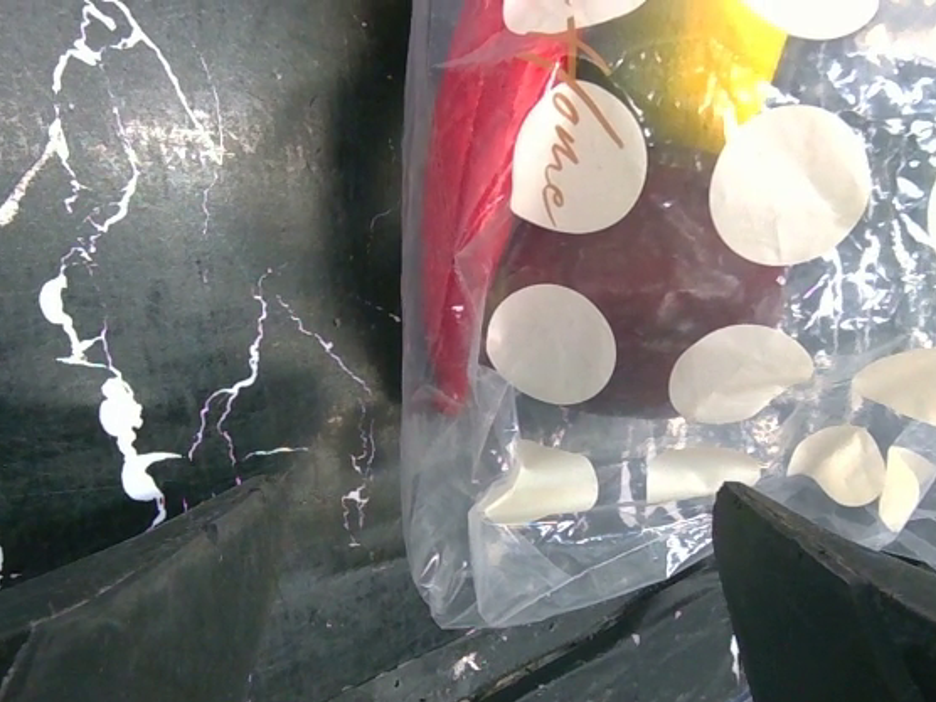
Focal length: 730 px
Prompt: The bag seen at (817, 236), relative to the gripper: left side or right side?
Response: right

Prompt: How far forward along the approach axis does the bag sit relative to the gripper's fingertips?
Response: 3.4cm

